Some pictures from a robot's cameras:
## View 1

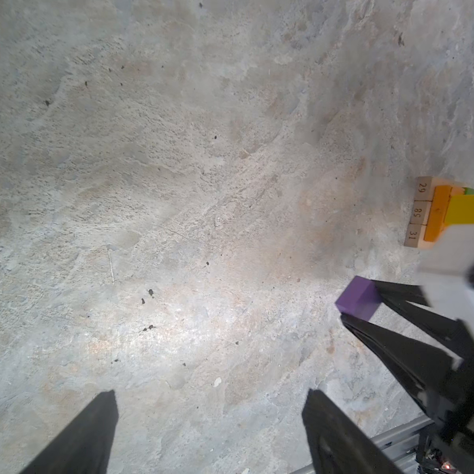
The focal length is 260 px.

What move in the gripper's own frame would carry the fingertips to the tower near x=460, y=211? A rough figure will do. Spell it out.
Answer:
Twenty-six centimetres to the right, zero centimetres up, twenty centimetres forward.
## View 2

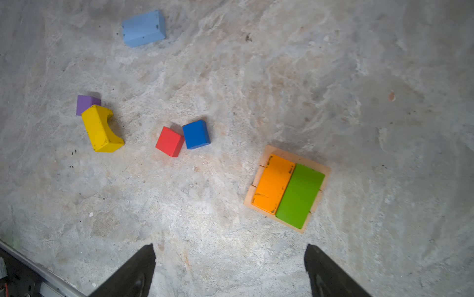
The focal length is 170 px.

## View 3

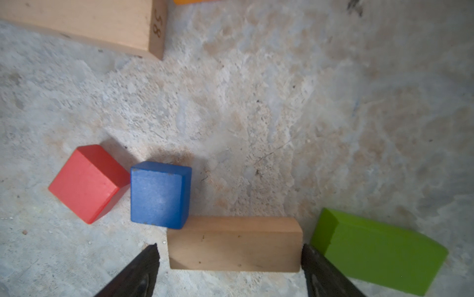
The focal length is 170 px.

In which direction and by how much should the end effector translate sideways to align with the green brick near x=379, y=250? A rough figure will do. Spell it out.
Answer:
Eight centimetres to the right.
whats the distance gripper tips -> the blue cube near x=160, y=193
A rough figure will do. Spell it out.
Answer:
Five centimetres.
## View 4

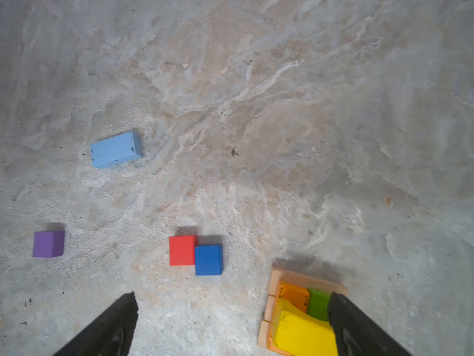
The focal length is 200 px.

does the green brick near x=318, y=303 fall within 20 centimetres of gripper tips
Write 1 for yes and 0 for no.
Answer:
1
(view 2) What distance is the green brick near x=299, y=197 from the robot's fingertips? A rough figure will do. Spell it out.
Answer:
Eleven centimetres.
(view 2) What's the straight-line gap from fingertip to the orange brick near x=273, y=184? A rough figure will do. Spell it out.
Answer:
Ten centimetres.
